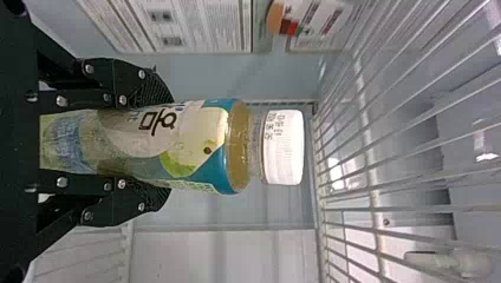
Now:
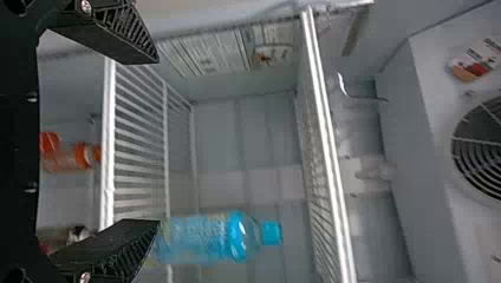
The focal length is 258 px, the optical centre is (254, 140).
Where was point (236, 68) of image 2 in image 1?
[225, 48]
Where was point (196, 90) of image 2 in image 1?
hidden
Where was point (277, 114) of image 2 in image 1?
hidden
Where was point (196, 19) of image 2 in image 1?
out of view
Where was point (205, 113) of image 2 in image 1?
hidden
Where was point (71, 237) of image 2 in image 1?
out of view
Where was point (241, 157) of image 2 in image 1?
[214, 208]
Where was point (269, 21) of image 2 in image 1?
out of view
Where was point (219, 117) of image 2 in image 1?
hidden
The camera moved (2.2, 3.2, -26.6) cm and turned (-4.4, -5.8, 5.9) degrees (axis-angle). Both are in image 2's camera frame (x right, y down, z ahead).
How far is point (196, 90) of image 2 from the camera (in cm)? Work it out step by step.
Same point in image 1: hidden, so can't triangulate
Depth by eye: about 60.9 cm
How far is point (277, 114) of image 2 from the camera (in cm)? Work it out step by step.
Same point in image 1: hidden, so can't triangulate
Depth by eye: about 67.3 cm
